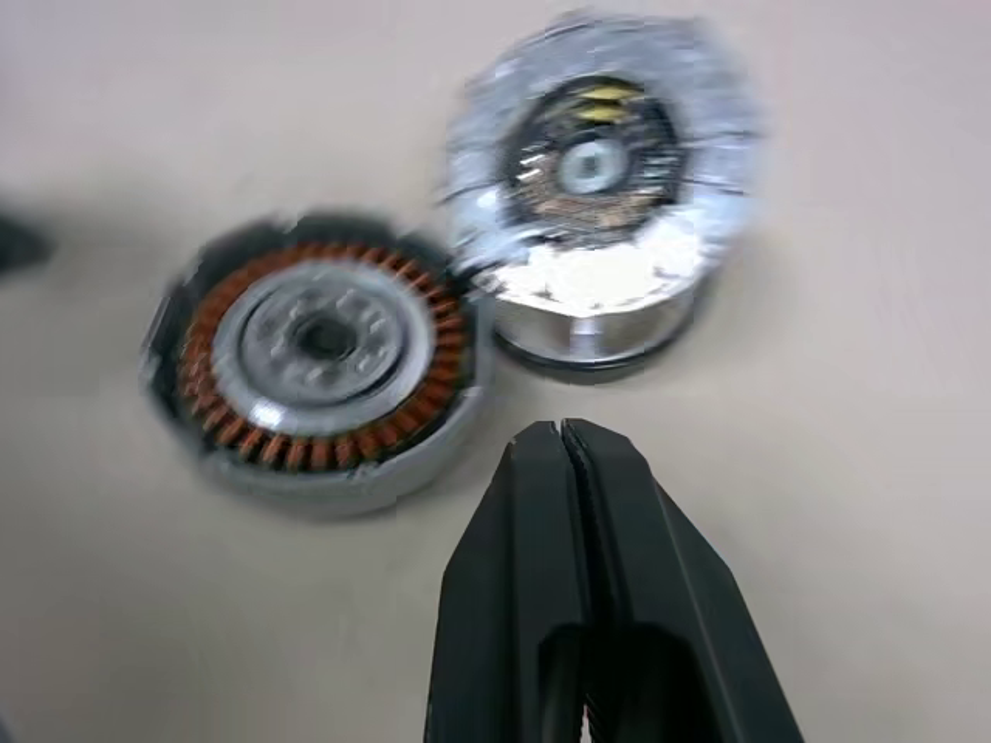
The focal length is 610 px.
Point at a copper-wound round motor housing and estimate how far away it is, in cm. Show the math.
Location: (318, 352)
Edge pixels: (167, 293), (470, 424)
Apparent size = √((470 − 167)² + (424 − 293)²) = 330 px
True size ≈ 9.1 cm
Depth = focal length × true size / apparent size = 610 × 9.1 / 330 = 16.8 cm
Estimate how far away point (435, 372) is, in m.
0.168
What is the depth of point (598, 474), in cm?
7.5
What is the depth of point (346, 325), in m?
0.173
